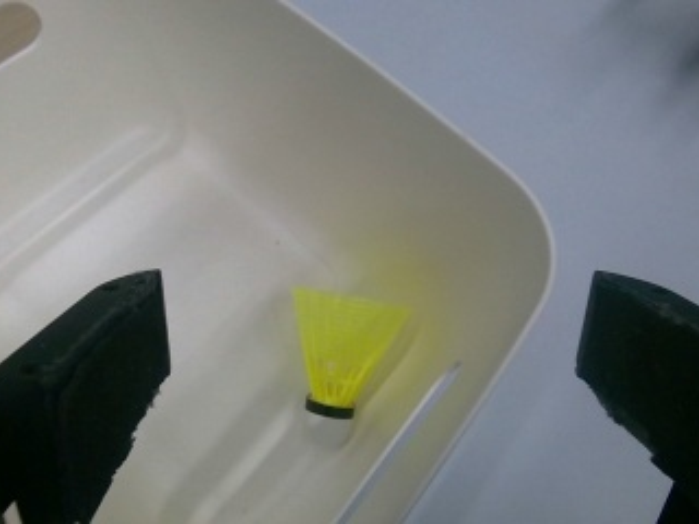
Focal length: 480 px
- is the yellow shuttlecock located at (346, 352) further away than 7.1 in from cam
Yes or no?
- yes
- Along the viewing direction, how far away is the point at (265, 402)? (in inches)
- roughly 10.4 in
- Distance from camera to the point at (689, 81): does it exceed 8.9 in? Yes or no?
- yes
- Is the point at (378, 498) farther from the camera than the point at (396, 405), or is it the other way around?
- the point at (396, 405)
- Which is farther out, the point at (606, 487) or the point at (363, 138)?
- the point at (606, 487)
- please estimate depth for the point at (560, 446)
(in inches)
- roughly 11.1 in
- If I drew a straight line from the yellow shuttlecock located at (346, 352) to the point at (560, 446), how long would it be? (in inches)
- roughly 5.6 in
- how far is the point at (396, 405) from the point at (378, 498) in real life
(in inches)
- roughly 5.3 in
